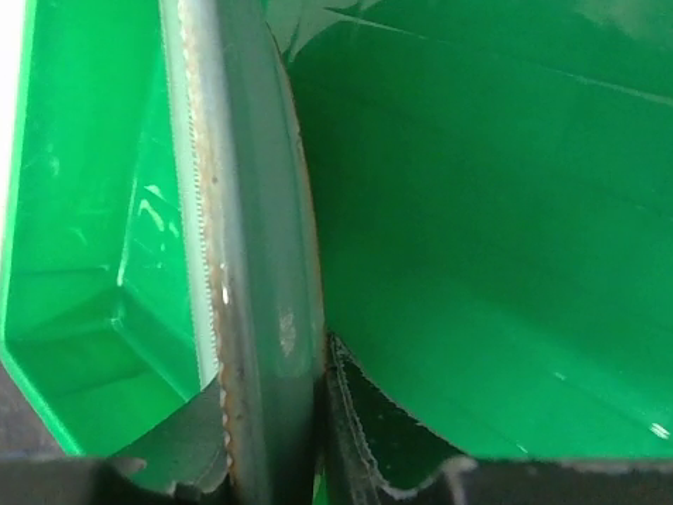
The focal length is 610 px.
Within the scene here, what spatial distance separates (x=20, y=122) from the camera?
265 millimetres

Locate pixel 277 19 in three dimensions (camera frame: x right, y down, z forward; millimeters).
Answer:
(-23, -90, 237)

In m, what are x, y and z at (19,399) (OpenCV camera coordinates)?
(-0.244, 0.113, 0.447)

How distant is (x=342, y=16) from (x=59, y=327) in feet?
0.694

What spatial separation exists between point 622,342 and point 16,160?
10.04 inches

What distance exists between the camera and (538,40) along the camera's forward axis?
0.570 feet

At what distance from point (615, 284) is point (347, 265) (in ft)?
0.295

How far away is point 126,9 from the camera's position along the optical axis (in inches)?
10.62

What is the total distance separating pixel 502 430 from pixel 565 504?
0.539ft

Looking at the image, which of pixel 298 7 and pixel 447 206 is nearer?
pixel 447 206

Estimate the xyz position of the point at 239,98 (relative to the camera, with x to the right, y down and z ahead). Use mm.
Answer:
(-14, -23, 89)

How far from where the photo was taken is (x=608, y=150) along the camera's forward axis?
163 millimetres

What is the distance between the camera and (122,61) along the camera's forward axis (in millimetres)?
278

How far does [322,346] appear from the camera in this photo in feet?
0.373

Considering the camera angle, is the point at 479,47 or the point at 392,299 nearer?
the point at 479,47

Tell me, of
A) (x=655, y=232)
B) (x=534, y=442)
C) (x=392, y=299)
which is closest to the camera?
(x=655, y=232)

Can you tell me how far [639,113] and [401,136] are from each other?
7.1 cm

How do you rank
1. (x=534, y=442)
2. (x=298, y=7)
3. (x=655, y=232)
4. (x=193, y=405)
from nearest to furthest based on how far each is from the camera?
(x=193, y=405) → (x=655, y=232) → (x=534, y=442) → (x=298, y=7)

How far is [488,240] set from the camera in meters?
0.186

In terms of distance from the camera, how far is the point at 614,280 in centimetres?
16.4

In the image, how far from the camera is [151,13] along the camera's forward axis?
277mm

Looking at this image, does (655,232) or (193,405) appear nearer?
(193,405)
